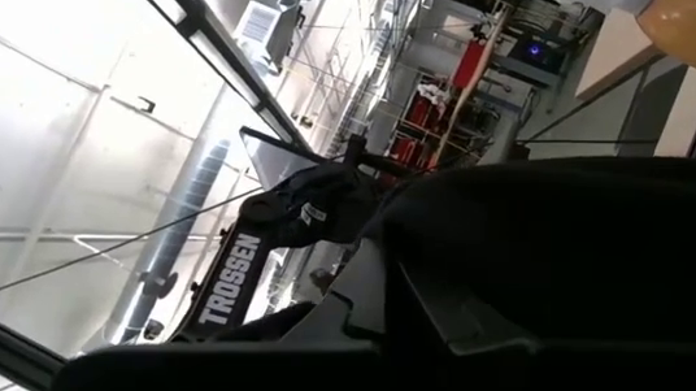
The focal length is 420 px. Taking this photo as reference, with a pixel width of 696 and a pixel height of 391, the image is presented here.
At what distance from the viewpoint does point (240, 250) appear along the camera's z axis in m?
0.373

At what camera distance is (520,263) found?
0.313 feet

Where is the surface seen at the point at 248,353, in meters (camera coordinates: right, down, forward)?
(-0.008, 0.013, 0.035)

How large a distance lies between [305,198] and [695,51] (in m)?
0.344

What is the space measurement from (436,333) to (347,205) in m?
0.378

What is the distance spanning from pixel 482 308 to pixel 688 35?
370mm

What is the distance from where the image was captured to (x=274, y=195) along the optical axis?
422 millimetres

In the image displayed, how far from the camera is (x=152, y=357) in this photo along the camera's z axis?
0.034 m

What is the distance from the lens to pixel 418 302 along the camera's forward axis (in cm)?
7.4

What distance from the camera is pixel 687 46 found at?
32.1 cm

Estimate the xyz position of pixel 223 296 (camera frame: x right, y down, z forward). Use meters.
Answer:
(-0.101, 0.083, 0.345)

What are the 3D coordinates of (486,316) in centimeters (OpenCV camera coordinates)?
(2.2, 1.9, 6.7)

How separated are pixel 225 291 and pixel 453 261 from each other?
0.938ft

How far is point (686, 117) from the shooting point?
52.7cm

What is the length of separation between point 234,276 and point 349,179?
15.4cm

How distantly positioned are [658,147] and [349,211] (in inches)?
17.13

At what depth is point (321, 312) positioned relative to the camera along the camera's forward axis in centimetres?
6.7

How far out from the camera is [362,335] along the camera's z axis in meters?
0.060
